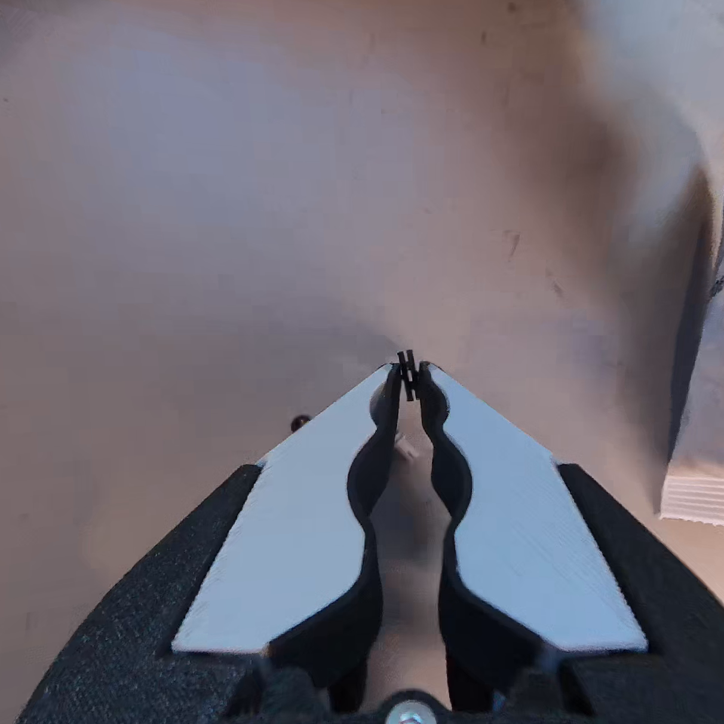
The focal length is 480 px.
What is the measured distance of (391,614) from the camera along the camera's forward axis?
0.15 metres

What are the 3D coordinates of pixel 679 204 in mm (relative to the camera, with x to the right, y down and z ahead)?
(116, -55, 169)

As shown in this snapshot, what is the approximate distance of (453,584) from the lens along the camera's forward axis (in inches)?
2.64

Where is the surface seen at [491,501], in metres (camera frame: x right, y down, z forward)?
(0.024, 0.026, 0.082)

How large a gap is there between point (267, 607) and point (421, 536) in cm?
9.4

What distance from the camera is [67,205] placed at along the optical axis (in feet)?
0.64

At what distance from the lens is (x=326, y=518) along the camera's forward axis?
8.2 cm

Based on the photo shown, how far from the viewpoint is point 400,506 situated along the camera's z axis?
0.15 metres

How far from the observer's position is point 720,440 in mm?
126

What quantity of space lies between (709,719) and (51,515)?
18.5cm

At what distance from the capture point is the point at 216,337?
0.18 m

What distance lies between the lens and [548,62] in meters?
0.19

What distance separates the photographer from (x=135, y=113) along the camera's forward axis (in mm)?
201

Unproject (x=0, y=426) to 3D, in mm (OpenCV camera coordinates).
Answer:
(-119, 24, 176)
